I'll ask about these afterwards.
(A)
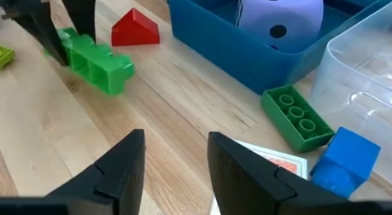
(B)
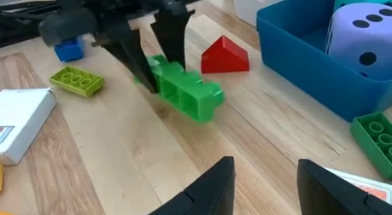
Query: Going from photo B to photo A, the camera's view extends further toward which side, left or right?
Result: right
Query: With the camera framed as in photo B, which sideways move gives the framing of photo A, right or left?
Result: right
